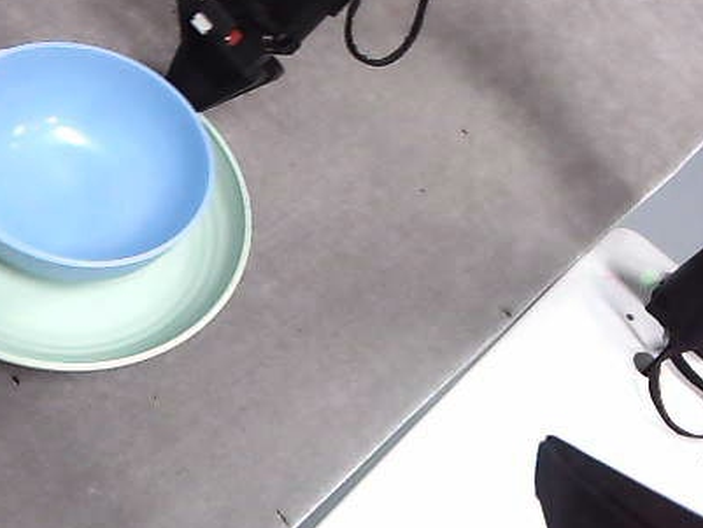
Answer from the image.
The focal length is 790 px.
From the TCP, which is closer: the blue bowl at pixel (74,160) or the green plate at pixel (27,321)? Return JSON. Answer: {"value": "green plate"}
